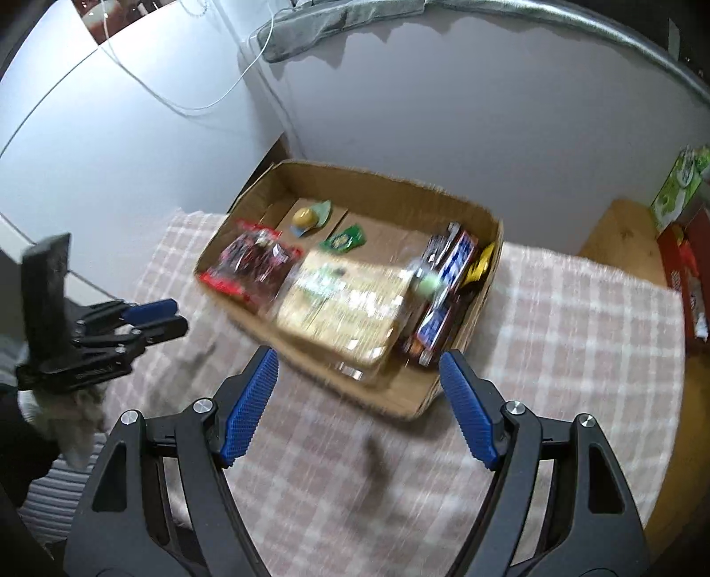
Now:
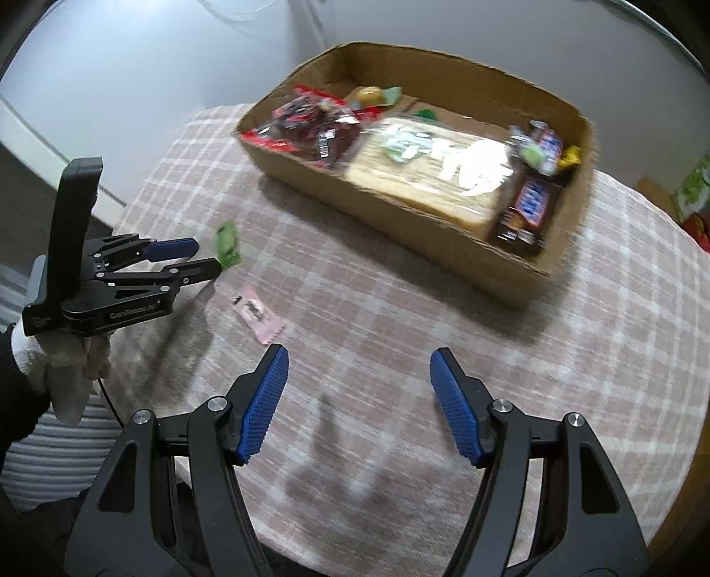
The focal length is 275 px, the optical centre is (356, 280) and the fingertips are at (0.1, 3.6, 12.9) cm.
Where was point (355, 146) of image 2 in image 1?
[284, 288]
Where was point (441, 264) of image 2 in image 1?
[351, 398]
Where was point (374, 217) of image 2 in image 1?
[299, 361]
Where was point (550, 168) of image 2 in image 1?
[448, 291]
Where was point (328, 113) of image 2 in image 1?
[265, 250]
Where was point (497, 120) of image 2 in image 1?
[419, 226]
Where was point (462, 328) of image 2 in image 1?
[374, 432]
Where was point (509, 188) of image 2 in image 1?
[403, 324]
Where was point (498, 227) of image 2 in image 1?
[399, 354]
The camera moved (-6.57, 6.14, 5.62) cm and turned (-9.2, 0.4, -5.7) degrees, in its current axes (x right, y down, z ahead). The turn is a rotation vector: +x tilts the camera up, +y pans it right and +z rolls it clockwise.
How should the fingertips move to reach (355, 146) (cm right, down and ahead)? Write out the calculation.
Match in image 1: (284, 288)
Lens distortion: too large to triangulate
Depth by eye ≈ 18.8 cm
Right of the camera ≈ -0.1 cm
Down from the camera ≈ -10.0 cm
From the fingertips = (right, down, depth) - fingertips = (-0.1, -10.0, 18.8) - (0.1, 3.6, 12.9) = (-0.2, -13.6, 5.9) cm
Between the fingers? no
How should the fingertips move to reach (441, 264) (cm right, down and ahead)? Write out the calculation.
Match in image 1: (351, 398)
Lens distortion: small
Without the rotation = (351, 398) rotated by (9.2, -0.4, 5.7) degrees = (340, 348)
Parallax in x = 340 - 441 = -101 px
Pixels from centre = 340 - 356 = -16 px
Depth = (focal length * move right - pixels from centre * move ahead) / parallax = (275 * (-6.57) - (-16) * 5.62) / (-101) = (-1806.75 - (-89.92)) / (-101) = -1716.83 / (-101) = 17.0 cm
Right of the camera ≈ 5.5 cm
Down from the camera ≈ -1.0 cm
From the fingertips = (right, down, depth) - fingertips = (5.5, -1.0, 17.0) - (0.1, 3.6, 12.9) = (5.4, -4.6, 4.1) cm
Between the fingers? no
